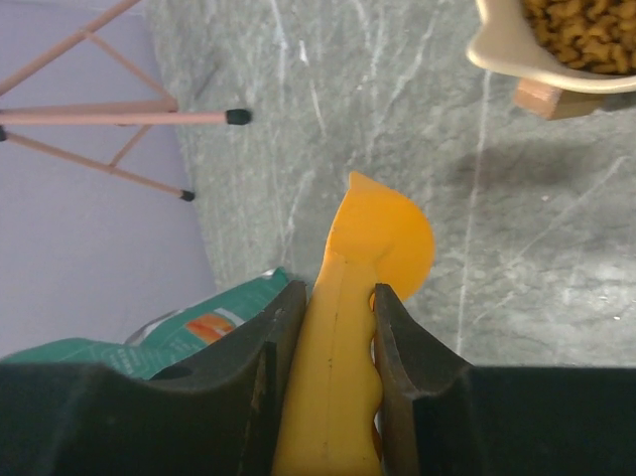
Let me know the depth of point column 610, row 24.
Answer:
~15.3 cm.
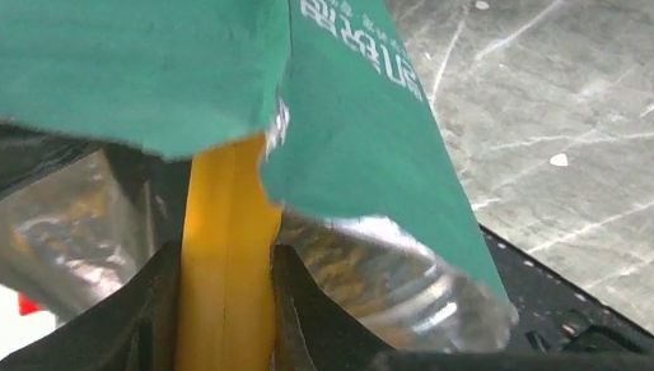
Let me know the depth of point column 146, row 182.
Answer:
~15.6 cm.
